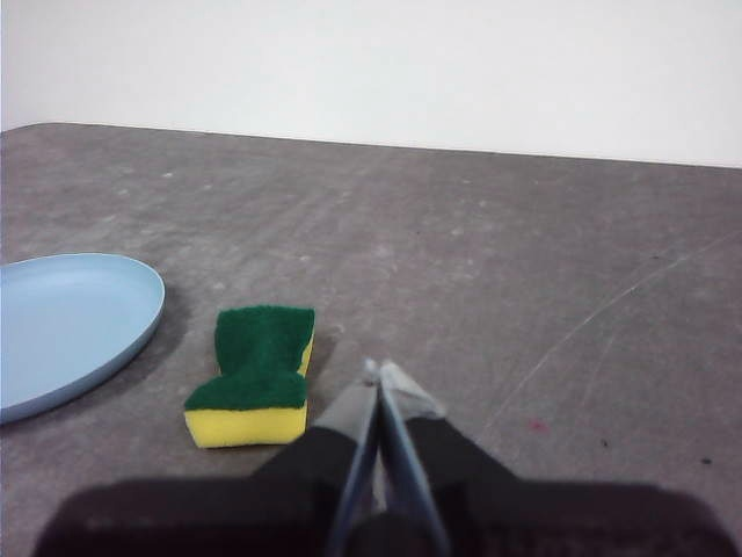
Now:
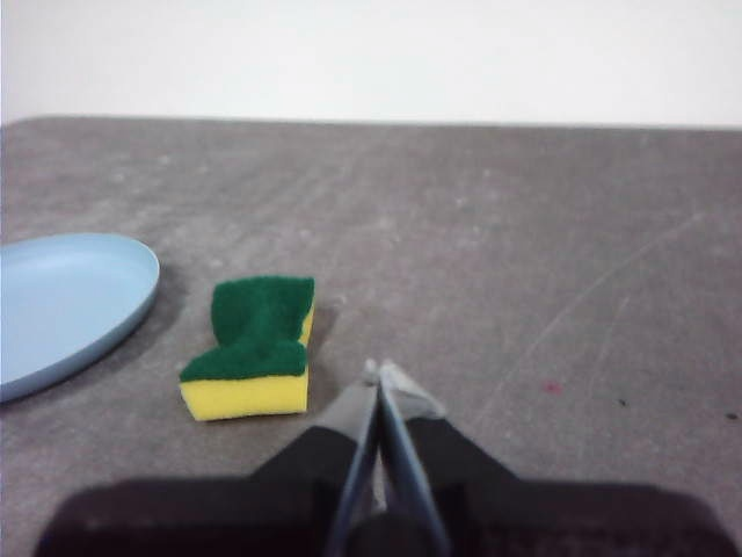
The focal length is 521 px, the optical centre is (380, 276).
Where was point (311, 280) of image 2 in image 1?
[311, 310]
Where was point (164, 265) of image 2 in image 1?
[168, 286]
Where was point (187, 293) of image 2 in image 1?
[190, 316]
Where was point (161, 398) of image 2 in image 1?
[164, 423]
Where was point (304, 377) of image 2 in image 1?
[303, 409]
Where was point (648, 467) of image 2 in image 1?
hidden
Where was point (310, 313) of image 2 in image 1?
[309, 344]
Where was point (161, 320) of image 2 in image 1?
[165, 344]
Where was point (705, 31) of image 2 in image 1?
[698, 74]
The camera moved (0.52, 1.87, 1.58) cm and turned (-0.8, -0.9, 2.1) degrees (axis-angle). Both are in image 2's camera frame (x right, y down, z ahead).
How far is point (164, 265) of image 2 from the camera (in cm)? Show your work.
In image 1: (168, 286)
Lens distortion: small
With the camera's turn undone = (168, 286) rotated by (0.8, 0.9, -2.1) degrees = (178, 286)
Shift in y = 286 - 265 = 21 px
Pixels from centre = 286 - 276 = 10 px
Depth = (focal length * move down - pixels from centre * move ahead) / shift = (521 * 1.87 - 10 * 1.58) / 21 = (974.27 - 15.8) / 21 = 958.47 / 21 = 45.6 cm
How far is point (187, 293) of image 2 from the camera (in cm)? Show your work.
In image 1: (190, 316)
Lens distortion: small
With the camera's turn undone = (190, 316) rotated by (0.8, 0.9, -2.1) degrees = (201, 315)
Shift in y = 315 - 293 = 22 px
Pixels from centre = 315 - 276 = 39 px
Depth = (focal length * move down - pixels from centre * move ahead) / shift = (521 * 1.87 - 39 * 1.58) / 22 = (974.27 - 61.62) / 22 = 912.65 / 22 = 41.5 cm
